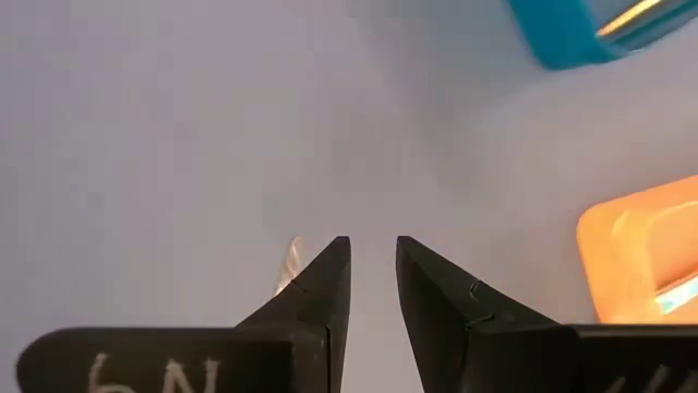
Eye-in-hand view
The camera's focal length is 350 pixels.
The scene depth at the surface at (116, 58) is 0.243 m.
Relative to the camera, the surface at (390, 325) sits at a depth of 0.260 m.
When the surface at (238, 95) and the surface at (574, 44) are compared by distance to the camera, the closer is the surface at (574, 44).
The surface at (574, 44) and the surface at (369, 357) sit about 0.244 m from each other.
The estimated distance from the surface at (669, 238) to the surface at (238, 95) is 0.319 m.
The camera is separated from the surface at (195, 278) by 0.254 m.
